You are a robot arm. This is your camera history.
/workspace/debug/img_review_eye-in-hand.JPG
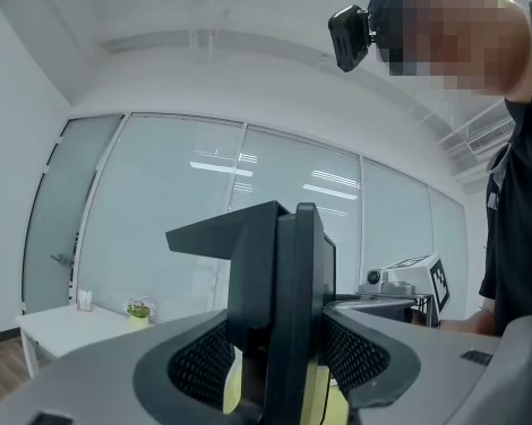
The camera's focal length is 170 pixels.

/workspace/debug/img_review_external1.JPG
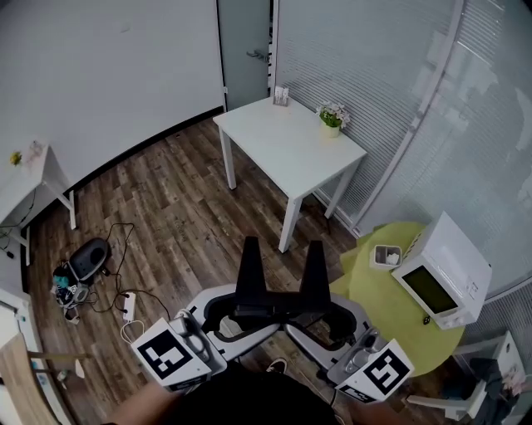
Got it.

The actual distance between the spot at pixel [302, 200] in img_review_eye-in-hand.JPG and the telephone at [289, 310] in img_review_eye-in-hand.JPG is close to 1.2 m.
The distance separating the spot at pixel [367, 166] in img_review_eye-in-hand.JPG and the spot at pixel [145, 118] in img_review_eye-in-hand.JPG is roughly 2.1 m.
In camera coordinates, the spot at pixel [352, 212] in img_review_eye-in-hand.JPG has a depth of 1.3 m.
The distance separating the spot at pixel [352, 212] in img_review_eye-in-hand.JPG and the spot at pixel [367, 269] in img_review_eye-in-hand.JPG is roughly 0.5 m.
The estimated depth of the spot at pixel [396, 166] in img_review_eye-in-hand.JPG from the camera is 1.5 m.
